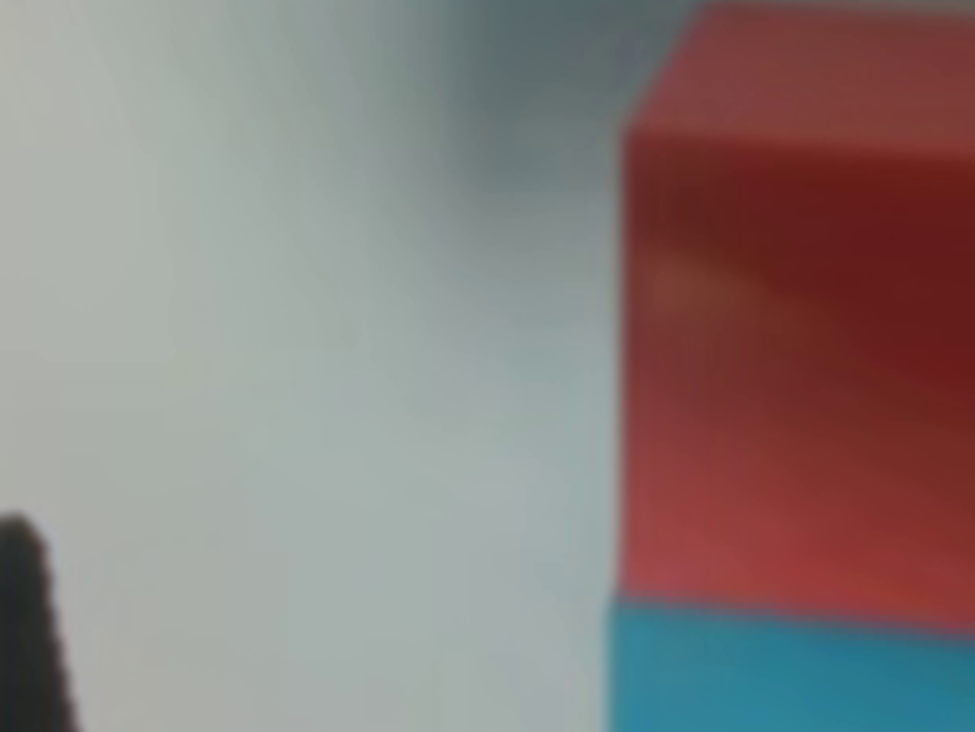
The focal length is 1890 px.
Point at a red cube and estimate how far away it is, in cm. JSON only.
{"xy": [900, 288], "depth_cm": 14.7}
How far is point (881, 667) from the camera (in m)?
0.16
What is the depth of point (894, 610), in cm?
15.6
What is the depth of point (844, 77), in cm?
16.2
